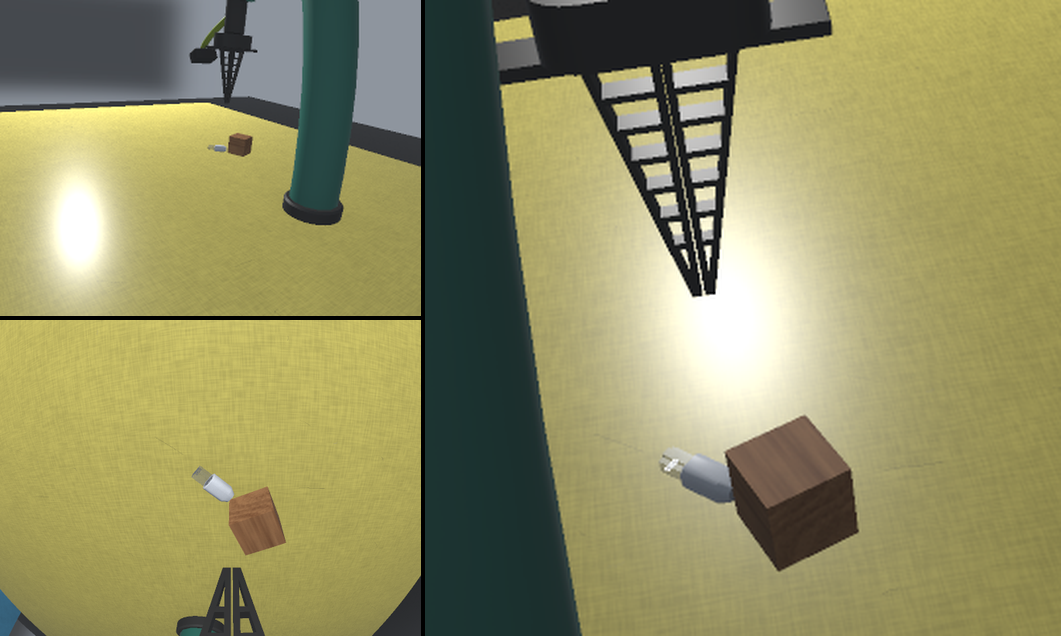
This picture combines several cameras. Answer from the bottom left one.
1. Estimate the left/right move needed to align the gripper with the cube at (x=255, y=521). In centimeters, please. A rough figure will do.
2 cm to the right to line up with the cube at (x=255, y=521).
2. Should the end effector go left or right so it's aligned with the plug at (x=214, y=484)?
left
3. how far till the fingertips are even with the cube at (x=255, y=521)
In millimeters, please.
Around 70 mm forward.
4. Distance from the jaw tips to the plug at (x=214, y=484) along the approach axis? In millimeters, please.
Around 97 mm to go.
